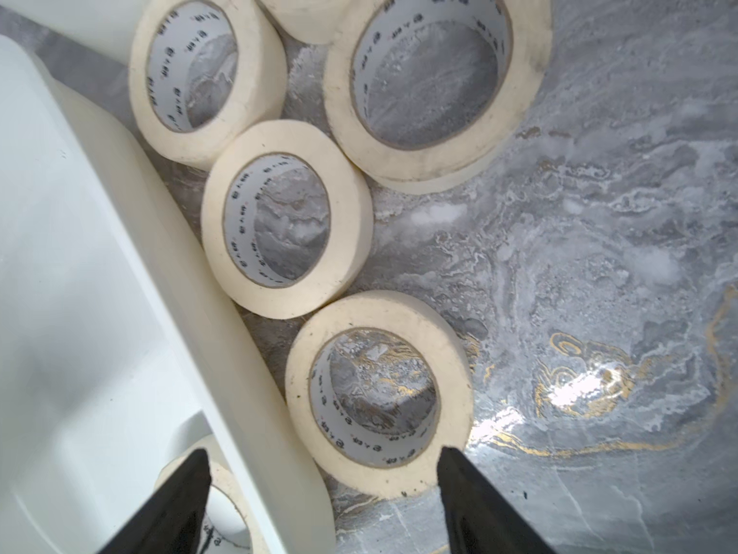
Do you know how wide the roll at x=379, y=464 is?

115 mm

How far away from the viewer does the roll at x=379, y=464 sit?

199 mm

